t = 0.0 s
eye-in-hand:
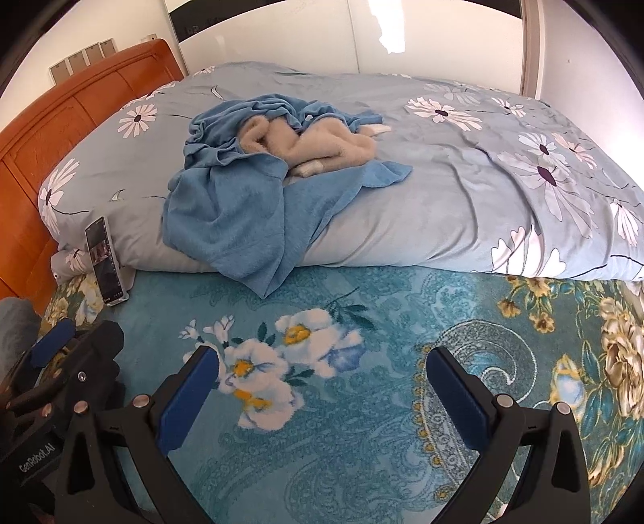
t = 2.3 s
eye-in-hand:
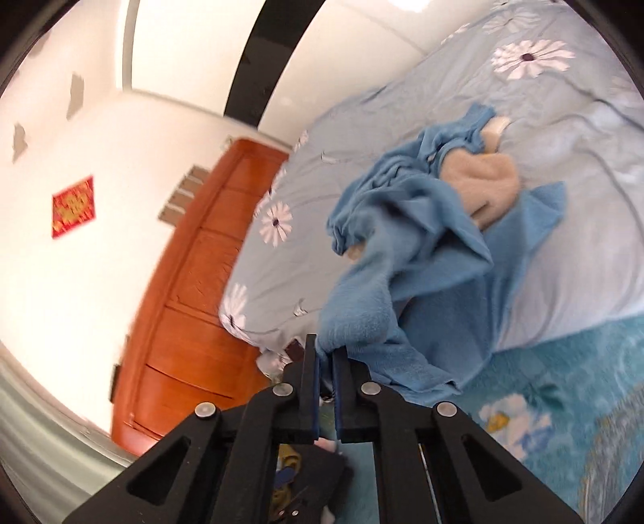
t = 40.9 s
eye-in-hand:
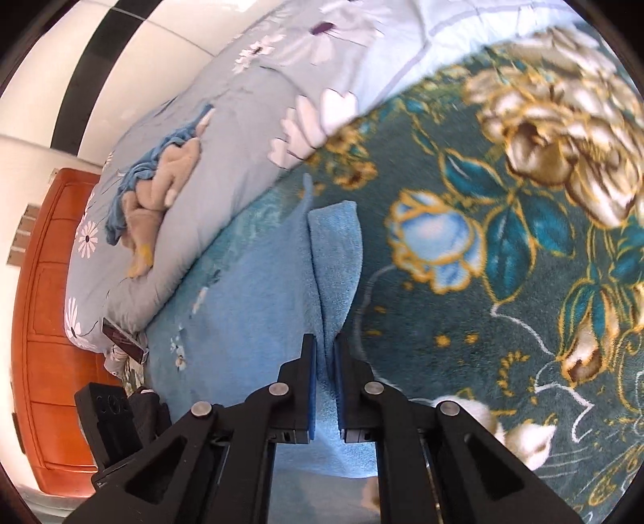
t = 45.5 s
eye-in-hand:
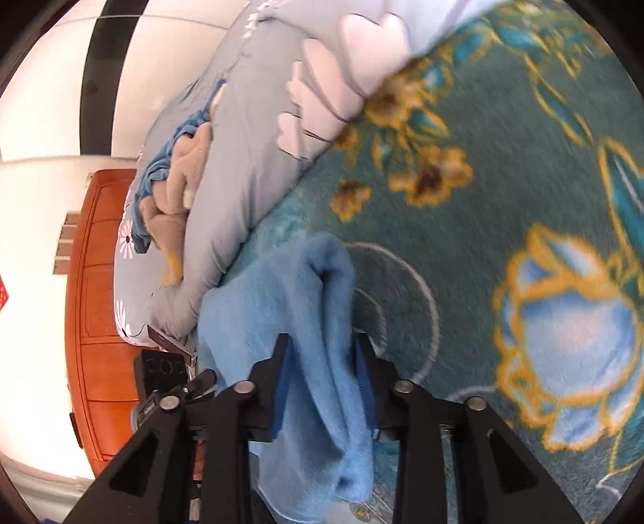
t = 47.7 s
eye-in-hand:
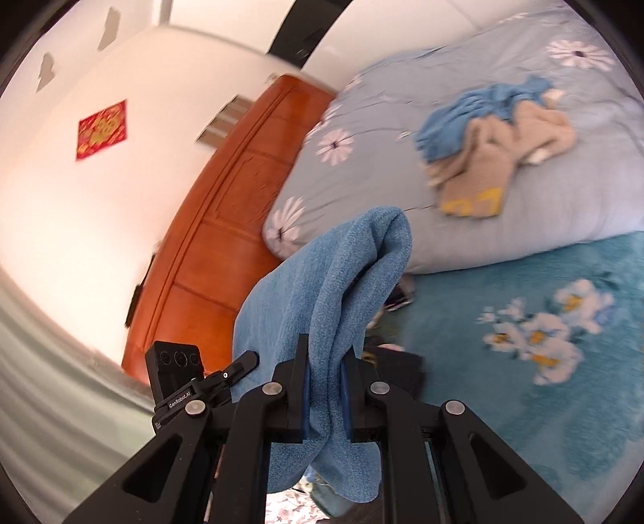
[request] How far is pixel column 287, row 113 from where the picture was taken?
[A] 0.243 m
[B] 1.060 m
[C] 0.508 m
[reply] B
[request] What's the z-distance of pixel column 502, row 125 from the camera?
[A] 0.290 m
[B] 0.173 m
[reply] A
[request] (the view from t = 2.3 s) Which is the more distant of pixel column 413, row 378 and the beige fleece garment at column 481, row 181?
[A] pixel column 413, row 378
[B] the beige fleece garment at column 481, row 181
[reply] B
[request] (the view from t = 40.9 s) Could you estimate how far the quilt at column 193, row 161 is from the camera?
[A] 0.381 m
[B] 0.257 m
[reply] A
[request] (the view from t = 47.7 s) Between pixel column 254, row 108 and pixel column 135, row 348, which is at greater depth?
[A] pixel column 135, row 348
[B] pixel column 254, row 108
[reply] B
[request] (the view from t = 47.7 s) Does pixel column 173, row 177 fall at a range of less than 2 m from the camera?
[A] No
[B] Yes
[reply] B
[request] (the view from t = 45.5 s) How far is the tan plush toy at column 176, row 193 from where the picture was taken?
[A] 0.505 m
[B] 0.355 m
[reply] B
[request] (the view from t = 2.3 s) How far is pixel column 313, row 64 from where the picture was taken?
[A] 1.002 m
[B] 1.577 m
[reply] A
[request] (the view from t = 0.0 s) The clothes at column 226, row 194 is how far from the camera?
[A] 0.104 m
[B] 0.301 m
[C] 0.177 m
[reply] B
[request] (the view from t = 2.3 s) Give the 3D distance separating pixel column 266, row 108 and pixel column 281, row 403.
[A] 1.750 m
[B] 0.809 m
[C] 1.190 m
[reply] A
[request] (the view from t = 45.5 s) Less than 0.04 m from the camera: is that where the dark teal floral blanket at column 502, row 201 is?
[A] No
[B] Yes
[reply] A
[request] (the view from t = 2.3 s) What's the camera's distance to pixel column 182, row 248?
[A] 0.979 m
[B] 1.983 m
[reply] A
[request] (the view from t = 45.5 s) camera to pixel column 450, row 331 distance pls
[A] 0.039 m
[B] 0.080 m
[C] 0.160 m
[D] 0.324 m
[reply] B
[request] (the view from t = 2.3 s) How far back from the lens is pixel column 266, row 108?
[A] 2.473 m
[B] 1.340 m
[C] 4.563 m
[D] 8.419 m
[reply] B
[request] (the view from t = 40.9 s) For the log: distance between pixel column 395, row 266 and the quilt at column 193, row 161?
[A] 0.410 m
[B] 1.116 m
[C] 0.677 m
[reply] A
